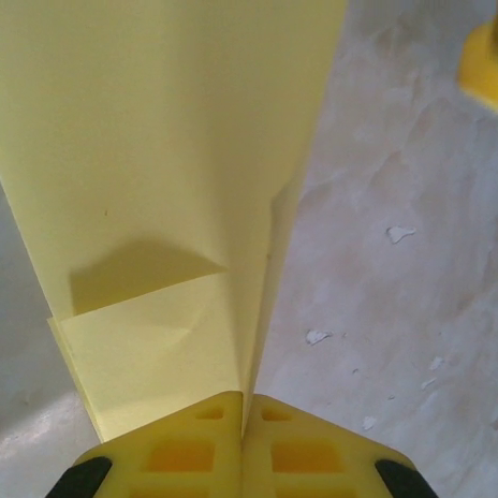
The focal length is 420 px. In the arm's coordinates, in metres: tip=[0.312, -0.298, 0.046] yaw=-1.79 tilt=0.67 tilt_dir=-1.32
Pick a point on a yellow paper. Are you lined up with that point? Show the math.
Yellow paper: at (147, 123)
Where the gripper would land if lowered vertically: (181, 369)
Error right in the picture ≈ -0.010 m
Error up in the picture ≈ 0.064 m
Picture right, in the arm's axes = (cos(yaw), sin(yaw)) = (cos(-1.79), sin(-1.79)) = (-0.217, -0.976)
Picture up, in the arm's axes = (-sin(yaw), cos(yaw)) = (0.976, -0.217)
Move = error right * picture right + error up * picture up = -0.010 * (-0.217, -0.976) + 0.064 * (0.976, -0.217) = (0.065, -0.004) m
New position = tip + move = (0.312, -0.298) + (0.065, -0.004) = (0.377, -0.302) m
Length of the move = sqrt(0.065^2 + (-0.004)^2) = 0.065 m
Lined up (within 0.02 m)? 0.065 >= 0.02, so no
